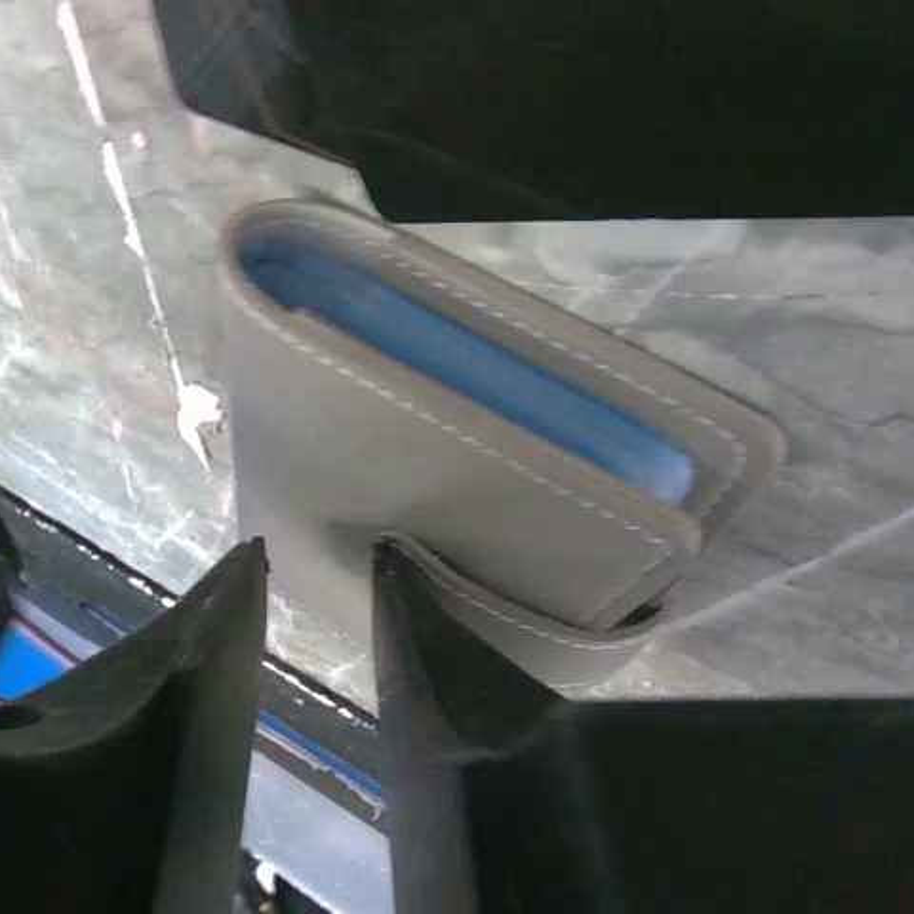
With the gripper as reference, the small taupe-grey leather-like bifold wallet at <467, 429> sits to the right.
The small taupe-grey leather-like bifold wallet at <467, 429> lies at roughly 11.2 cm from the camera.
